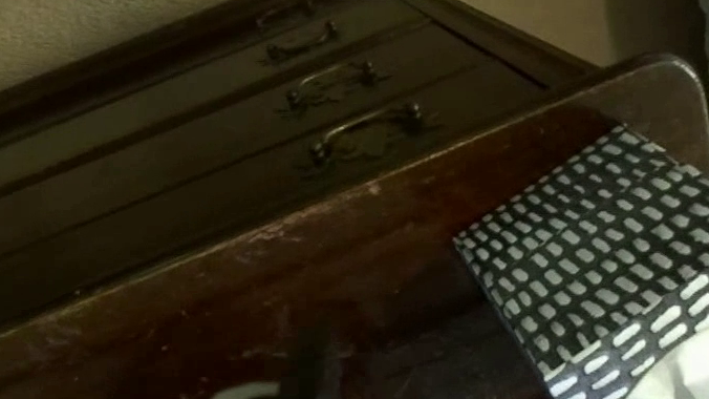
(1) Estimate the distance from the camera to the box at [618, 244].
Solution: 32.7 centimetres
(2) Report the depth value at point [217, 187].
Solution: 50.2 centimetres
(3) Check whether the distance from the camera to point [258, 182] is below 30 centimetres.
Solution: No
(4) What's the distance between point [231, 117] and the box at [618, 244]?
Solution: 40.1 centimetres
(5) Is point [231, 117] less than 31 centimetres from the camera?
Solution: No
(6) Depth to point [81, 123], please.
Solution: 82.9 centimetres
